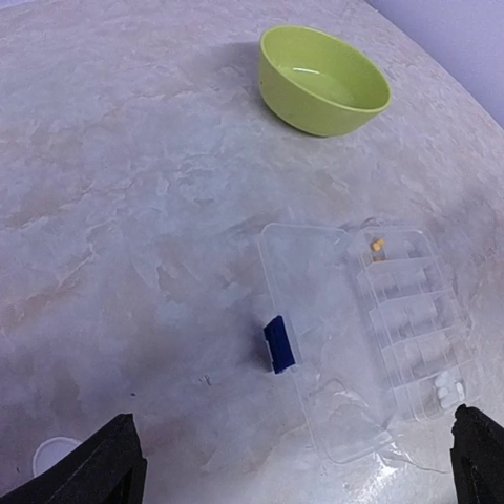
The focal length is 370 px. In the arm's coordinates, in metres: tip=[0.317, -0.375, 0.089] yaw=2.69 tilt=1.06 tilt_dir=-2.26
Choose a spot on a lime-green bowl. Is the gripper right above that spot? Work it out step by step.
Lime-green bowl: pixel (329, 68)
Going straight down, the gripper lands at: (231, 445)
Offset right in the picture ≈ 0.059 m
Offset up in the picture ≈ 0.298 m
Picture right, in the arm's axes = (cos(yaw), sin(yaw)) = (cos(2.69), sin(2.69)) = (-0.900, 0.436)
Picture up, in the arm's axes = (-sin(yaw), cos(yaw)) = (-0.436, -0.900)
Move = offset right × picture right + offset up × picture up = 0.059 × (-0.900, 0.436) + 0.298 × (-0.436, -0.900) = (-0.183, -0.242) m
New position = tip + move = (0.317, -0.375) + (-0.183, -0.242) = (0.134, -0.617) m
Distance to move = √((-0.183)² + (-0.242)²) = 0.303 m
Lined up (within 0.02 m)? 0.303 ≥ 0.02, so no
